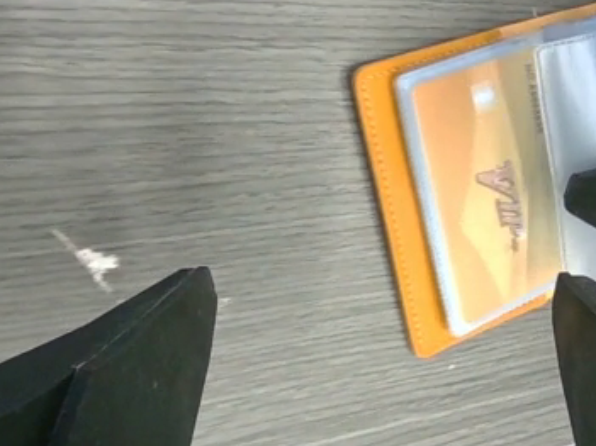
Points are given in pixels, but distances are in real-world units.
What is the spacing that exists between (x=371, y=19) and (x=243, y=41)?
0.042 meters

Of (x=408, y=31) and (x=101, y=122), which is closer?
(x=101, y=122)

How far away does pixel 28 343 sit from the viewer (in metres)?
0.214

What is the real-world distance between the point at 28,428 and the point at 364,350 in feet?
0.595

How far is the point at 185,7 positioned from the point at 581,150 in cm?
14.6

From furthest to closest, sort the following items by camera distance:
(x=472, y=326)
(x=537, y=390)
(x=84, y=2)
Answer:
(x=537, y=390), (x=472, y=326), (x=84, y=2)

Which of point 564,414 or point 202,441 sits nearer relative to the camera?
point 202,441

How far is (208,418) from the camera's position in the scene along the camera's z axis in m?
0.237

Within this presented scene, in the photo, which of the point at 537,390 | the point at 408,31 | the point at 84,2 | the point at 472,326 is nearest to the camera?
the point at 84,2

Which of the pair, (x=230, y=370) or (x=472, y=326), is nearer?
(x=230, y=370)

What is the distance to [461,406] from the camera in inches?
10.67

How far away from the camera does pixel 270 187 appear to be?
229mm

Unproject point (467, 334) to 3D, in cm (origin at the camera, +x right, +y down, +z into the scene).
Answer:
(6.2, 4.1, 26.2)

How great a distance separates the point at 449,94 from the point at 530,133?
36 millimetres

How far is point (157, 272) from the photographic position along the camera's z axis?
222 millimetres

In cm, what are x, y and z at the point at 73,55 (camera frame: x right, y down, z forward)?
(-5.9, -4.5, 20.3)

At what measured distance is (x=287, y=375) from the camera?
244 millimetres

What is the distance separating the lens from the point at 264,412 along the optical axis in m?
0.243

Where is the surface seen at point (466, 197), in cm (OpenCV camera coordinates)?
(5.8, -0.9, 24.6)

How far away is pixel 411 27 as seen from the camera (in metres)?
0.233

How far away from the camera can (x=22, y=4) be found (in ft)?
0.644

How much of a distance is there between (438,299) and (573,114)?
0.082 meters
